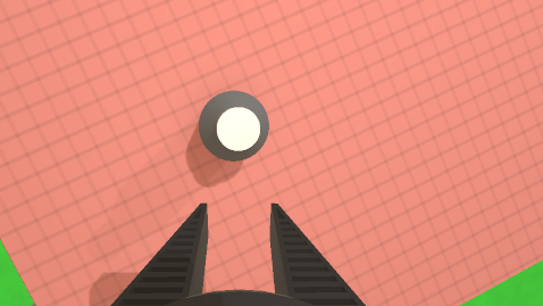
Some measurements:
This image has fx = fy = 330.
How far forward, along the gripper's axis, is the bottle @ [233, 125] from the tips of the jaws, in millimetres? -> 93 millimetres.
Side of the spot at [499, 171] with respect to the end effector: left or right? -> Right.
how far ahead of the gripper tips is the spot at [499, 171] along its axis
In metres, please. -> 0.221 metres.
